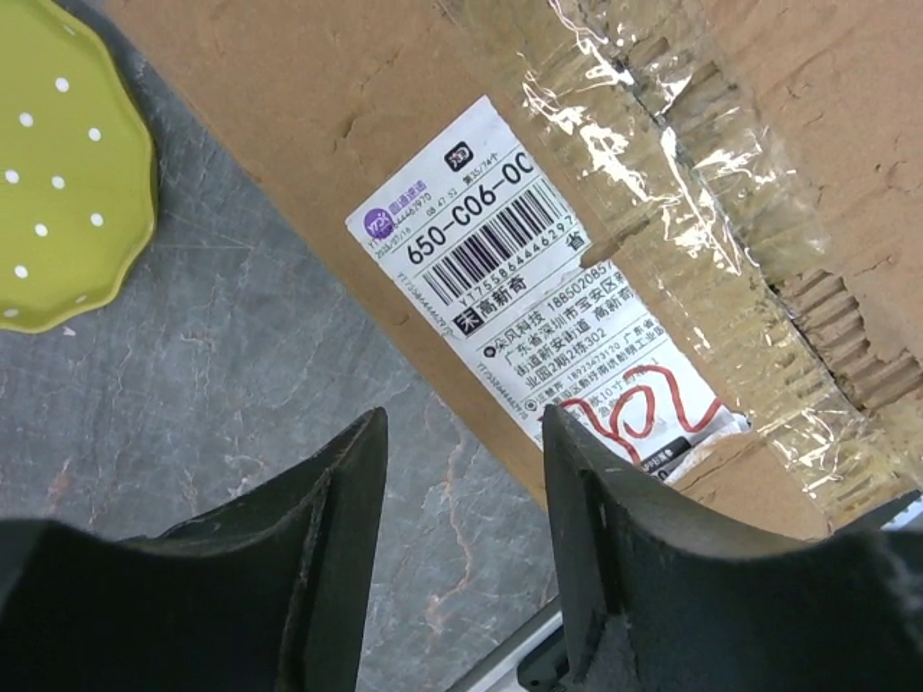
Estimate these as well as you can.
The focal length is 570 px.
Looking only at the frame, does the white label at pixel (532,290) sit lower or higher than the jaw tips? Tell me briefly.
The white label at pixel (532,290) is higher in the frame.
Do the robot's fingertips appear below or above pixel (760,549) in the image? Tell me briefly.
The robot's fingertips appear above pixel (760,549) in the image.
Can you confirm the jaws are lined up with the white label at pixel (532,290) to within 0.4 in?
no
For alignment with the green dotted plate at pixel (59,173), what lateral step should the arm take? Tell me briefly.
Estimate: 9.2 in left.
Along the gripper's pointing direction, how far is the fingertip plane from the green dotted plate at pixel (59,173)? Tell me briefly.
Approximately 8.0 in.
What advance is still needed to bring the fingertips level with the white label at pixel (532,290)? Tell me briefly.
Roughly 1.2 in ahead of the tips.
